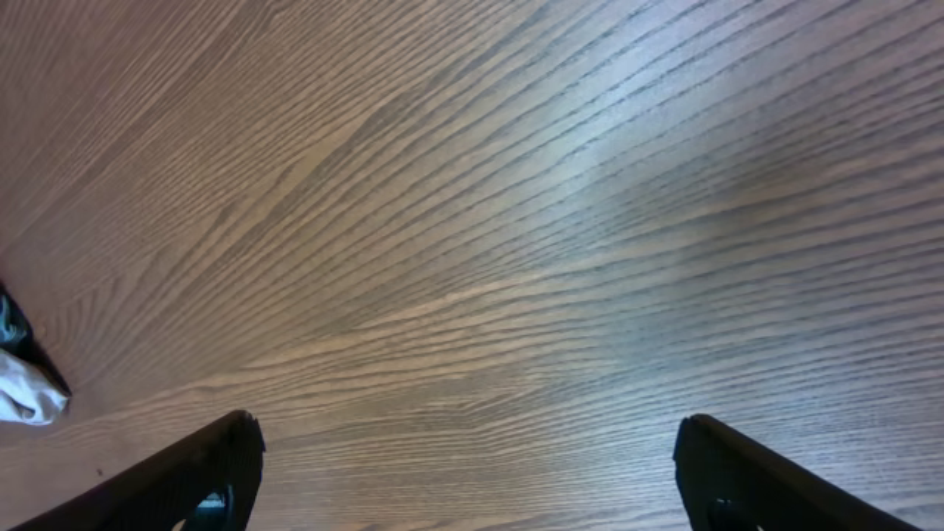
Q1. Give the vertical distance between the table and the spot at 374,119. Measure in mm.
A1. 0mm

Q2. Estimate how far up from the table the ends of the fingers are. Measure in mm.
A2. 178mm

